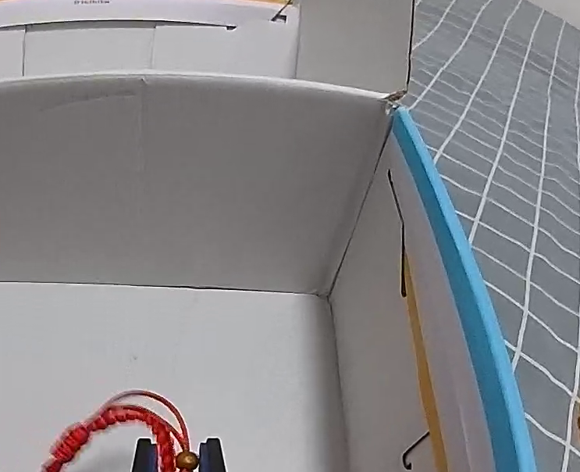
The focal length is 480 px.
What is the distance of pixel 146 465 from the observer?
97 mm

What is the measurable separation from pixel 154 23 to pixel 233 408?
0.307 metres

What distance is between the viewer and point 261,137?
18.1 centimetres

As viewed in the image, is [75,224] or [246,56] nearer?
[75,224]

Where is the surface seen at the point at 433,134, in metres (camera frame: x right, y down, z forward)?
(0.138, -0.099, 0.438)

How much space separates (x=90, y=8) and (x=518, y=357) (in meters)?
0.394

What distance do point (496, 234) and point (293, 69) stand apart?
0.202 metres

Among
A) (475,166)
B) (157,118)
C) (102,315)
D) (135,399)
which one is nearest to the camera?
(157,118)

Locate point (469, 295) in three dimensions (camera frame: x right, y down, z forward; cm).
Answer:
(4.6, 1.3, 11.7)

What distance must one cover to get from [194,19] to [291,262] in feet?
0.800

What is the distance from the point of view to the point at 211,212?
0.672 ft

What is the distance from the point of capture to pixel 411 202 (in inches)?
6.05

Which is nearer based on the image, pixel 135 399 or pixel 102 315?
pixel 135 399

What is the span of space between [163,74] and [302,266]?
0.116m

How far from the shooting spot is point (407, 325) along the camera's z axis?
151 millimetres

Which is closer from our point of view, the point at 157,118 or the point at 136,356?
the point at 157,118

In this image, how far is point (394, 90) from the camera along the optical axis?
17.7 cm

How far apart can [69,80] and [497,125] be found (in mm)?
469

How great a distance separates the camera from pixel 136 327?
21.8 centimetres

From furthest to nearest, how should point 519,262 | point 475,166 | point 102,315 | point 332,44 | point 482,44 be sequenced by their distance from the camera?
1. point 482,44
2. point 475,166
3. point 519,262
4. point 332,44
5. point 102,315

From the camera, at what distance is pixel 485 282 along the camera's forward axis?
29.0cm

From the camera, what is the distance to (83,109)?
0.527 ft

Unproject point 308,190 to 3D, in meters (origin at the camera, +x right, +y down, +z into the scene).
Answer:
(0.008, -0.019, 0.201)
